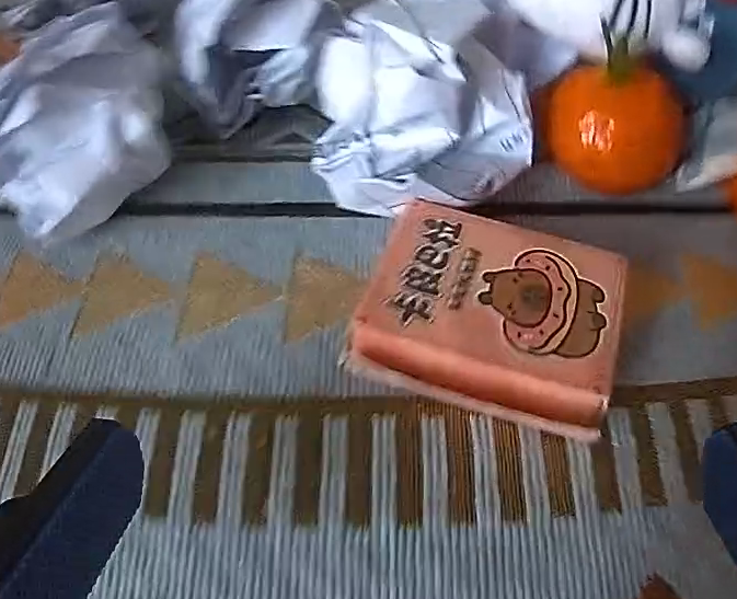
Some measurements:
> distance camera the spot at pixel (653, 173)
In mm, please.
171
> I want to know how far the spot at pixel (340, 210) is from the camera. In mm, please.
181
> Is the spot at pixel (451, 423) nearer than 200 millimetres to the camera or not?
yes
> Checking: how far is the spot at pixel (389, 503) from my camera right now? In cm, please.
13.3
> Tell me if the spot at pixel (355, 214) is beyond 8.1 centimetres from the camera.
yes
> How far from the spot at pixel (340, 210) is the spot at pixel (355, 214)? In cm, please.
0.4
